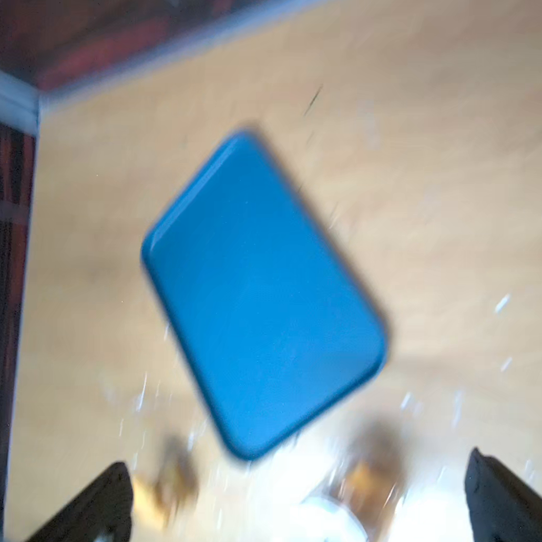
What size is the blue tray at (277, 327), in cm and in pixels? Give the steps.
Physical size ≈ 30.1 cm
Opposite edges: (179, 196), (322, 411)
Apparent size = √((322 - 179)² + (411 - 196)²) = 258 px
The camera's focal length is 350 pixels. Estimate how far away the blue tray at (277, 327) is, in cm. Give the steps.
Distance = focal length × physical size / apparent size = 350 × 30.1 / 258 = 40.8 cm
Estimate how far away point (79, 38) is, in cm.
53.1
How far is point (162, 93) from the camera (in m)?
0.495
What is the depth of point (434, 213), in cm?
31.4
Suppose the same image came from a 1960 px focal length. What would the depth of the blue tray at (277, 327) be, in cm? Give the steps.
Distance = focal length × physical size / apparent size = 1960 × 30.1 / 258 = 228.7 cm
